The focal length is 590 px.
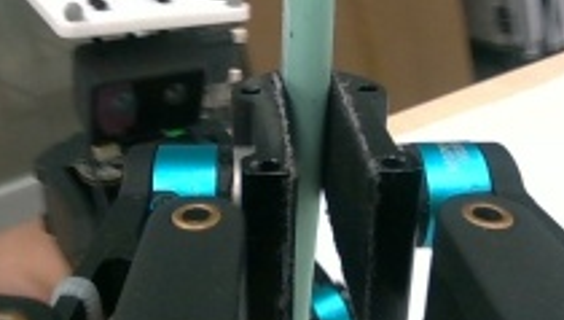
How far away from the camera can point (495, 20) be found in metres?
2.19

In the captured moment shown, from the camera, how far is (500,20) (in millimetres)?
2171

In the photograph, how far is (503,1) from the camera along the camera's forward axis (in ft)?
6.92

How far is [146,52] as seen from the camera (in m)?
0.20

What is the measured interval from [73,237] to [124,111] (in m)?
0.05

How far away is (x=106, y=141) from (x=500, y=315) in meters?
0.17

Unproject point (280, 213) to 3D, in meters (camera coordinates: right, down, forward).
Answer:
(0.000, 0.007, 0.082)

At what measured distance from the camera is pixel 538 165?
1.576 ft

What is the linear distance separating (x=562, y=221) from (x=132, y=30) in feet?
1.10

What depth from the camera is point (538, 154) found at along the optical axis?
1.622ft

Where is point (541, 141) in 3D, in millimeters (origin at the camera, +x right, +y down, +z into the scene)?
(221, -17, 514)

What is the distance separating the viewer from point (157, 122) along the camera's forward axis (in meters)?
0.21

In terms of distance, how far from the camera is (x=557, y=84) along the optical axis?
61.0 centimetres

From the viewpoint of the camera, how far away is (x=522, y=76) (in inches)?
25.70

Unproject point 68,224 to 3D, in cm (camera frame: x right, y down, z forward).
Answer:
(-7.4, 2.2, 20.1)
